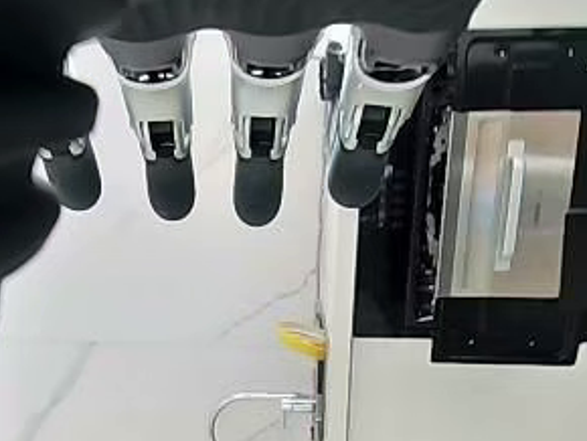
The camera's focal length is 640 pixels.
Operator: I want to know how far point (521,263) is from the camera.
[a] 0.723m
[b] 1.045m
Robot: b
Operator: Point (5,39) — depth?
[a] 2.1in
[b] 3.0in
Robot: a
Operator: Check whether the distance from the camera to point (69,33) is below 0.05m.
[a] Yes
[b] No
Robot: b
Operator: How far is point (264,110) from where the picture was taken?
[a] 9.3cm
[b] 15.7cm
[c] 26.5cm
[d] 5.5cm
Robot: b
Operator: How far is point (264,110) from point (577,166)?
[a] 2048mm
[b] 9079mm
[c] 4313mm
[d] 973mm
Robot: d
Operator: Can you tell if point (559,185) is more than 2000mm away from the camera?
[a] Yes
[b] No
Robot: b
